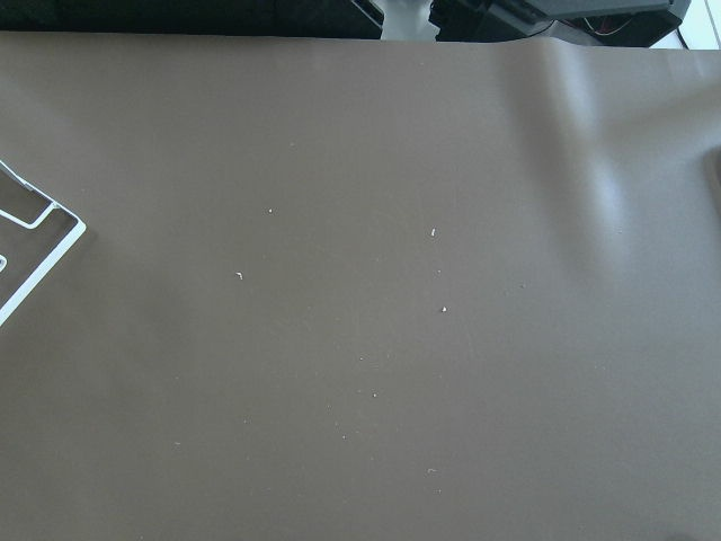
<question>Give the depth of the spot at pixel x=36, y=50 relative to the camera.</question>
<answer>Around 17.9 inches.</answer>
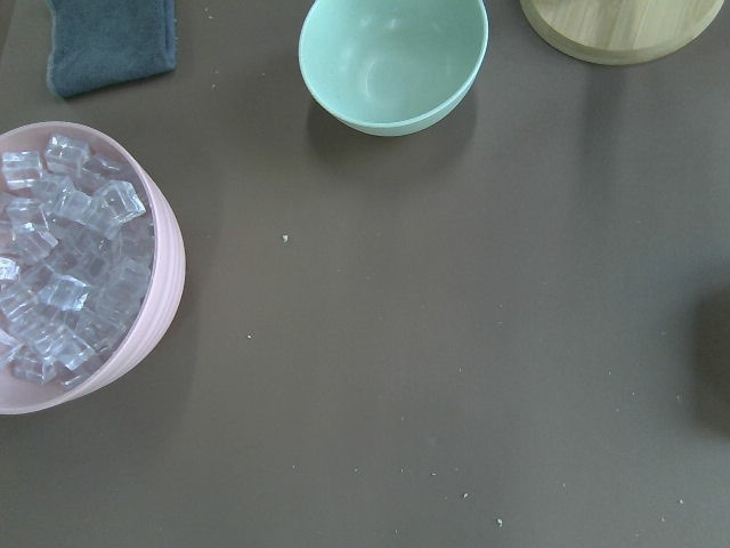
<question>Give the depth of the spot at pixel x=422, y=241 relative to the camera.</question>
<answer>Around 15.7 inches.</answer>
